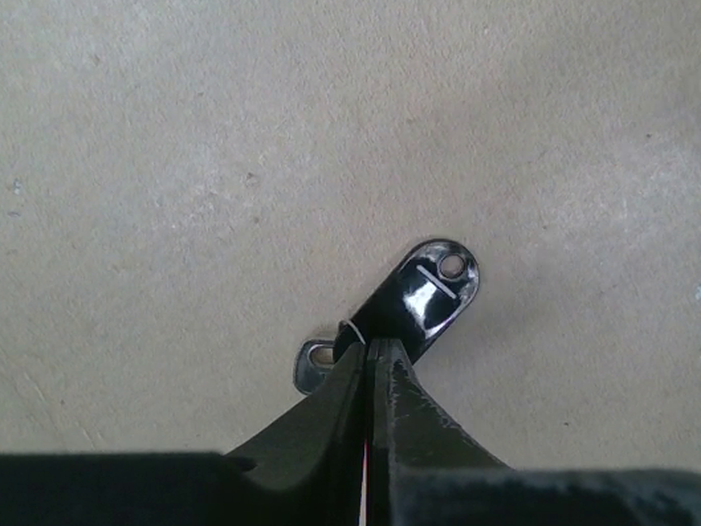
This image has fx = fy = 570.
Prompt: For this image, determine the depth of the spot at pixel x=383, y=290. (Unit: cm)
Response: 15.6 centimetres.

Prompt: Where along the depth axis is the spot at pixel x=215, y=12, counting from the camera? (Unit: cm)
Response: 14.1 centimetres.

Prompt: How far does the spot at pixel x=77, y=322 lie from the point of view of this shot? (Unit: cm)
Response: 17.3 centimetres.

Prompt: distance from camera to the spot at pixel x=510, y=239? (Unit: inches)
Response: 5.9 inches.

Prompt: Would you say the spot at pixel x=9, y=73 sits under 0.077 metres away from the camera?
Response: No.

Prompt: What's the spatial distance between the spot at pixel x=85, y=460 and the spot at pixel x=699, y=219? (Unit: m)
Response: 0.153 metres.

